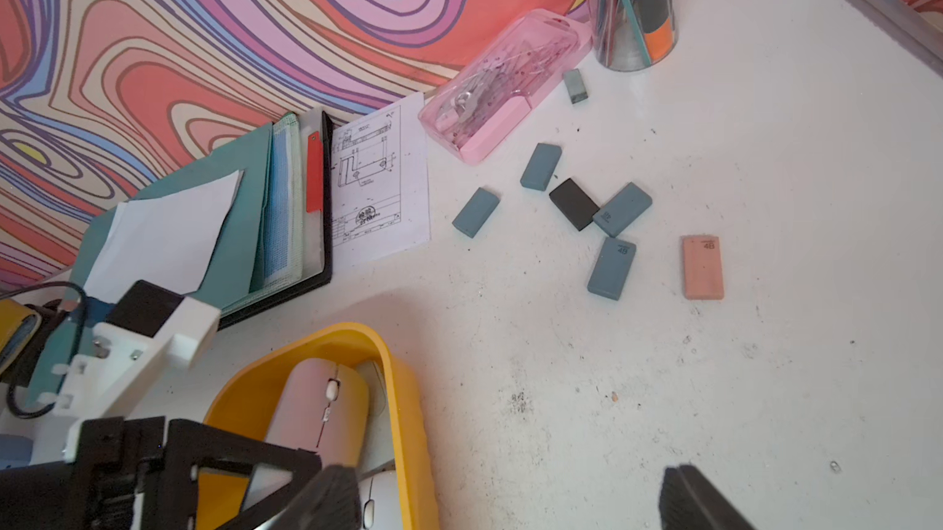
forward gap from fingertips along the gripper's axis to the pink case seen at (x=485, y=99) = 42cm
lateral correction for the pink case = Left
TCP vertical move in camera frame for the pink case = Up
